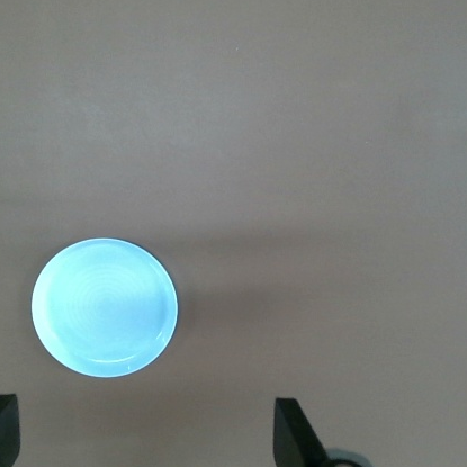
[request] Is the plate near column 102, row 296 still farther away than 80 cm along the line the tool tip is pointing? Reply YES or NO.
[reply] NO.
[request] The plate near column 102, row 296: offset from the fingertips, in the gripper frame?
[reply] Left: 8.5 cm, down: 4.7 cm, forward: 40.4 cm.
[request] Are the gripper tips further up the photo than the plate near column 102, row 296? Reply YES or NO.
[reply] NO.
